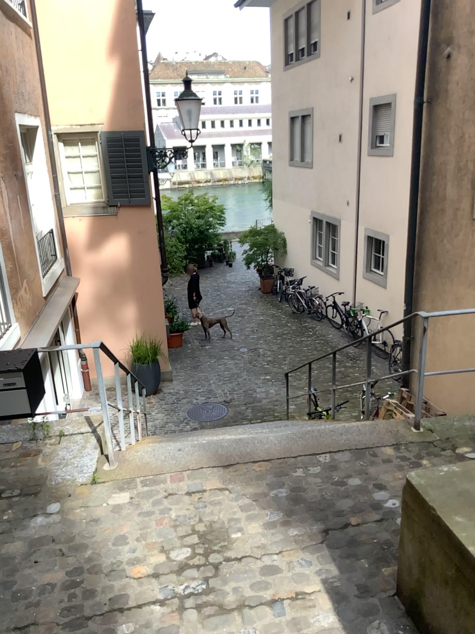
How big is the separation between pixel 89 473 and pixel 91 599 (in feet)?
3.55

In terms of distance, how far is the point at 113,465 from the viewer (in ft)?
11.7

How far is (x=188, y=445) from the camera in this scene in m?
3.79

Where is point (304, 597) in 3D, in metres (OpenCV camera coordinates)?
(0.32, 1.35, 2.47)

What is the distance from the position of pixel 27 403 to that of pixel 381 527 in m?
2.13

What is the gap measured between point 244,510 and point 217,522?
186 millimetres

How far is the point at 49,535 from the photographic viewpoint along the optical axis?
9.69 feet

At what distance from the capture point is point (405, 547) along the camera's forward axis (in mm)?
2268

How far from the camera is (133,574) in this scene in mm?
2646

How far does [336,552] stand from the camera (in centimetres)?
272

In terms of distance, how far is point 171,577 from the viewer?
2625mm

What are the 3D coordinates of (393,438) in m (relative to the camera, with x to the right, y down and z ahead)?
(1.12, 0.91, 3.74)

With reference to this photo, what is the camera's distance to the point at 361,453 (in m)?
3.60

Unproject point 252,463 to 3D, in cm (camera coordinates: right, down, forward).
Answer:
(11, 104, 355)

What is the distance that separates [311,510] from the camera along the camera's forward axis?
10.00ft
